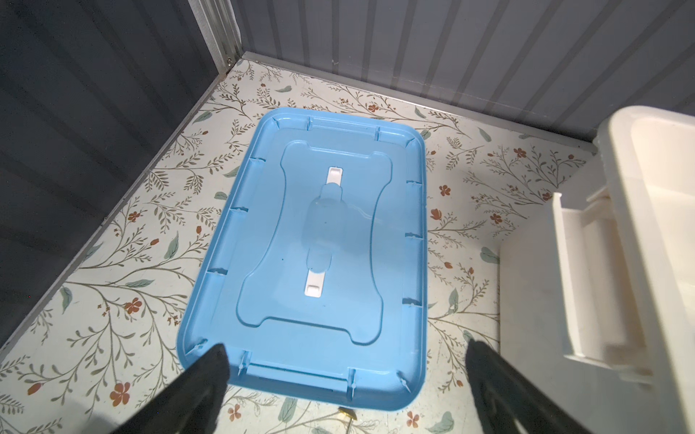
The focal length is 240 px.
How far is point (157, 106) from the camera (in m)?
0.38
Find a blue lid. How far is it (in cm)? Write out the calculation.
Position in the image: (310, 296)
Edges: (294, 395), (345, 115)
Apparent span = √((345 - 294)² + (395 - 115)²) = 285 px
Actual span ≈ 33.6 cm
Distance = focal length × actual span / apparent span = 240 × 33.6 / 285 = 28.3 cm
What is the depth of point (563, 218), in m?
0.16
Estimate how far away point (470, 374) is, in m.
0.09
